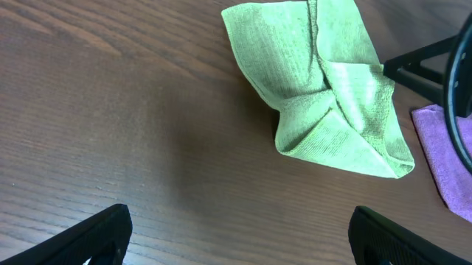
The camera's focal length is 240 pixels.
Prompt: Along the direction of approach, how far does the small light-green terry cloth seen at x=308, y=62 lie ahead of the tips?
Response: 22.5 centimetres.

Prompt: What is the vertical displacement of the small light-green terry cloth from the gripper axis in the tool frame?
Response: Up: 2.1 centimetres.

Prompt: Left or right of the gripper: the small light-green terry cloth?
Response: Right.

